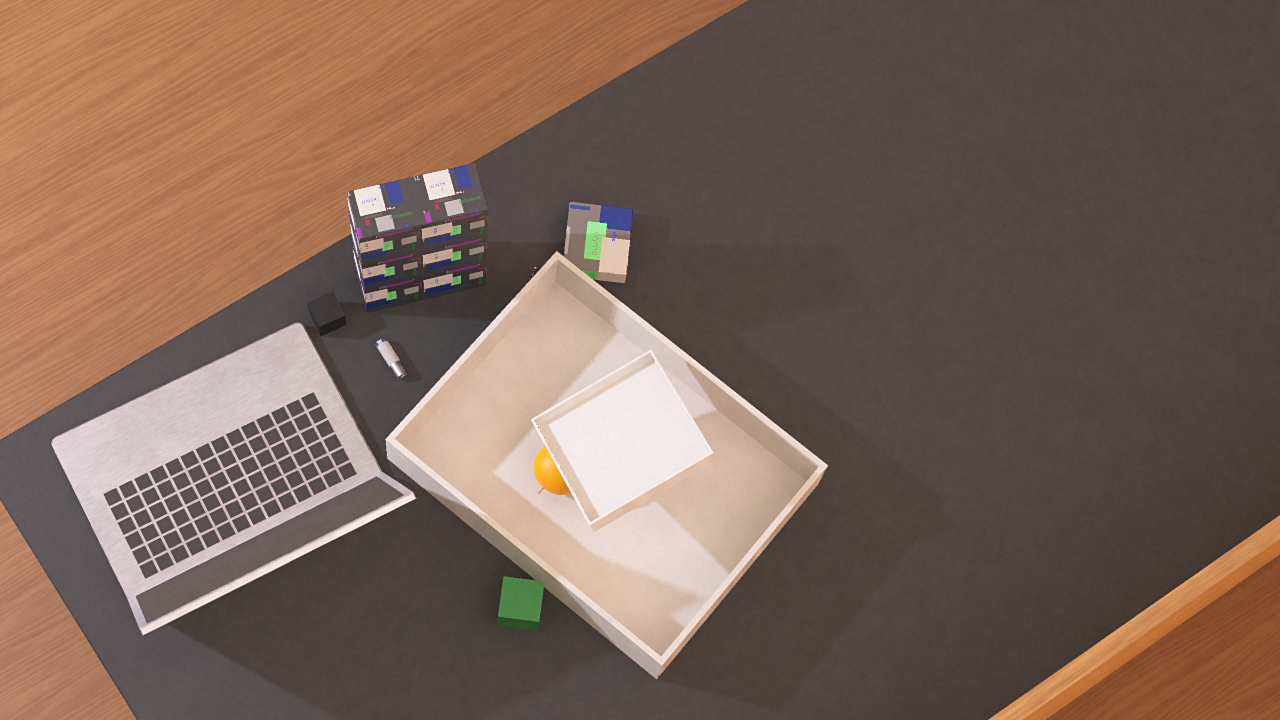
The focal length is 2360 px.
- depth reading for the block @ [326, 313]: 2.73 m
- pixel [585, 307] camera depth: 2.79 m
- the box @ [599, 240] camera distance: 2.79 m
- the battery @ [391, 358] observed depth: 2.74 m
- camera depth of the tray @ [623, 440]: 2.65 m
- pixel [705, 425] compared to pixel [18, 555], nearer: pixel [705, 425]
- viewer distance to pixel [744, 191]: 2.86 m
